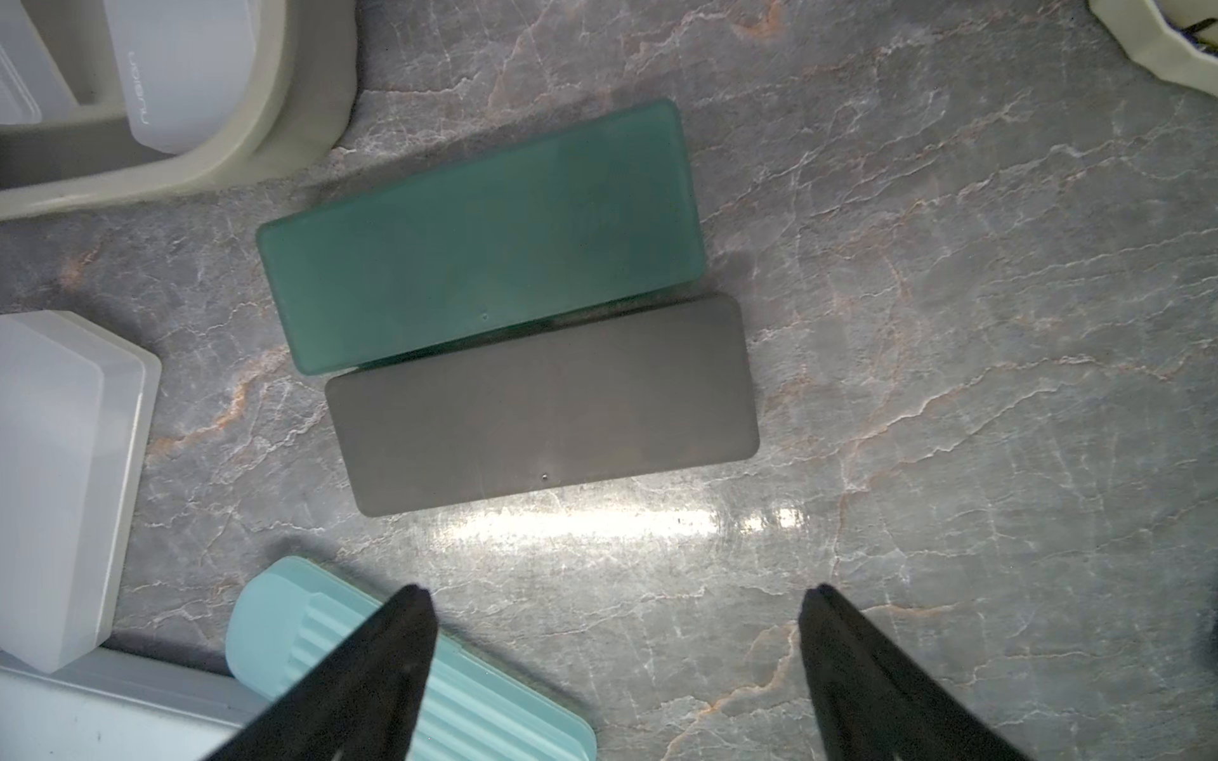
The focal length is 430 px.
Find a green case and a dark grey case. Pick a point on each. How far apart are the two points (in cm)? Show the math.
Green case: pixel (539, 231), depth ≈ 17.5 cm
Dark grey case: pixel (615, 397), depth ≈ 18.3 cm
Gap across the image ≈ 7.1 cm
Depth gap = 18.3 - 17.5 = 0.8 cm
Total distance = √(gap across the image² + depth gap²) = √(7.1² + 0.8²) = 7.1 cm
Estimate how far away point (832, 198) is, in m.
0.19
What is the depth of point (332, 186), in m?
0.21
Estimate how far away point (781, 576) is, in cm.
21.6
